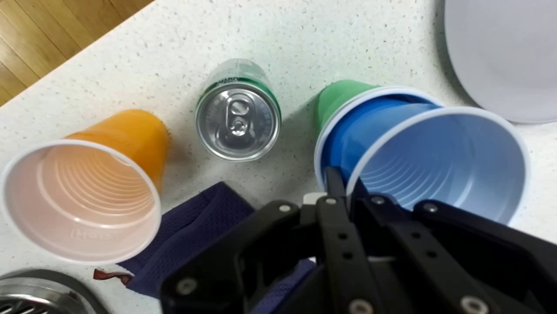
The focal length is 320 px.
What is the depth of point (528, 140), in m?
0.36
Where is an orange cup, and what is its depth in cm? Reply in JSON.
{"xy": [82, 182], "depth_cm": 25.7}
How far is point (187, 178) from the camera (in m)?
0.33
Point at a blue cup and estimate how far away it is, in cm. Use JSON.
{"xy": [424, 151], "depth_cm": 20.4}
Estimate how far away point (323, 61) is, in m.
0.29
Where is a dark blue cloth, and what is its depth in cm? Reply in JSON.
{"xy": [200, 219], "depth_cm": 32.1}
